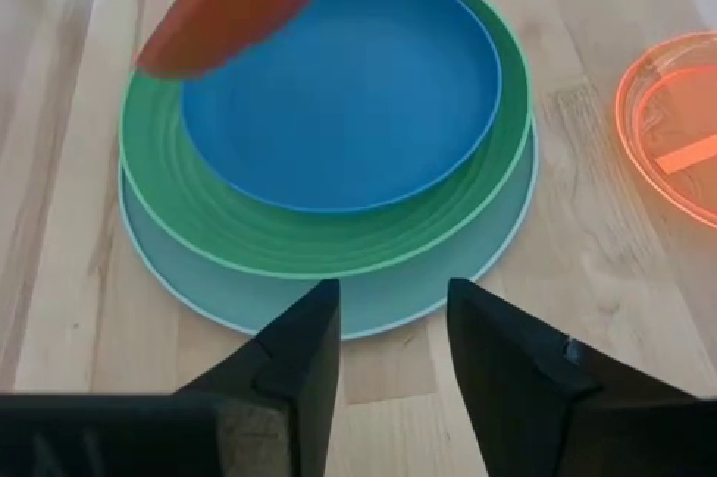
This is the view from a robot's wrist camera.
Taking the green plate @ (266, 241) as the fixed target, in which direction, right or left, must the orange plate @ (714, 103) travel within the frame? left
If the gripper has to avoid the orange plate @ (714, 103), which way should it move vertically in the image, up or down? down
